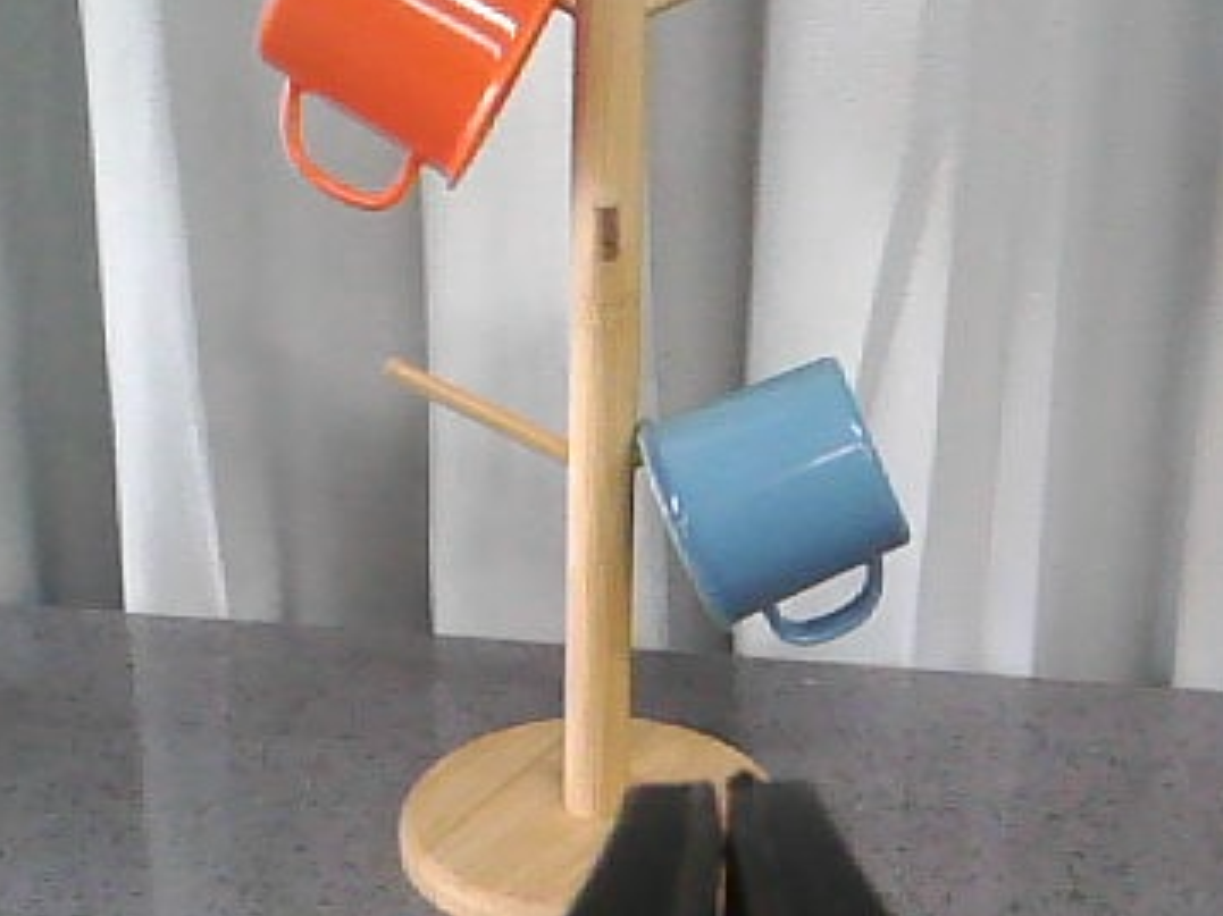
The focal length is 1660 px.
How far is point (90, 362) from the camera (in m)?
0.714
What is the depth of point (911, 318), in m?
0.639
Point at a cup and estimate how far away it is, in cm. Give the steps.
Location: (768, 478)
Opposite edges: (680, 553), (884, 476)
Apparent span = √((884 - 680)² + (553 - 476)²) = 218 px
Real span ≈ 6.6 cm
Distance = focal length · real span / apparent span = 1660 · 6.6 / 218 = 50.3 cm
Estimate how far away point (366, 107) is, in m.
0.472
